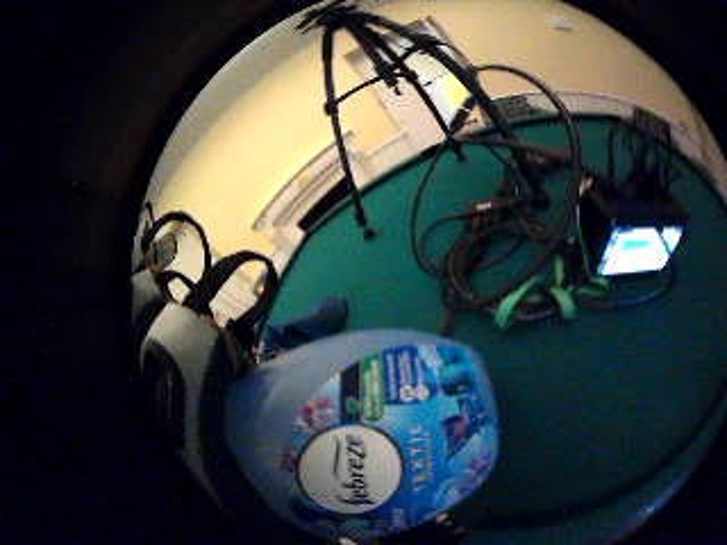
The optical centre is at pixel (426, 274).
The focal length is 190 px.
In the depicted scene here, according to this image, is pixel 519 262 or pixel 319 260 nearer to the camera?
pixel 519 262

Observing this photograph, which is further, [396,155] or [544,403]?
[396,155]

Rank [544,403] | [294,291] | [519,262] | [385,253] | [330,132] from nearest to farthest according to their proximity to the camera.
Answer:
[544,403], [519,262], [385,253], [294,291], [330,132]

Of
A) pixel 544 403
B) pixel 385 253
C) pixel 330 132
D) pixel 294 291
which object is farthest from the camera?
pixel 330 132

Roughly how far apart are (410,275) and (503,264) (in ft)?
0.514

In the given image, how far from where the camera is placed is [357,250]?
49.8 cm

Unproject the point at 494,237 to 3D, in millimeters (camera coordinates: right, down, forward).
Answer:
(108, -60, 282)

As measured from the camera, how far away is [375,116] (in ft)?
5.772

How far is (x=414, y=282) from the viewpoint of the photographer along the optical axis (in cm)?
30.7

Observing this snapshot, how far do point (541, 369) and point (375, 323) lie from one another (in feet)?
0.809

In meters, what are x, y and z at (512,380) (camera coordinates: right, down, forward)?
(0.085, 0.104, 0.152)

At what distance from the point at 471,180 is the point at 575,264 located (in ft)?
1.184

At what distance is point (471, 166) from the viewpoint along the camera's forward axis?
19.91 inches

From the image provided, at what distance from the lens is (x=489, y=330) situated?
7.75 inches

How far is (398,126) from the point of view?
1913 millimetres

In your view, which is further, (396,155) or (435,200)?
(396,155)

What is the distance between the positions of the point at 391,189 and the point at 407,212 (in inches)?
12.21

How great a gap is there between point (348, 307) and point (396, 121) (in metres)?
2.572

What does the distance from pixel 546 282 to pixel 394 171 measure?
878 millimetres

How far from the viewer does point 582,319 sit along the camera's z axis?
146 mm

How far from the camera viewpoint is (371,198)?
0.796m

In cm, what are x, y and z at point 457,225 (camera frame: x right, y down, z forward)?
(6.1, -9.5, 35.0)

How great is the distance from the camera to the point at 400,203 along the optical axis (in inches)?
22.16
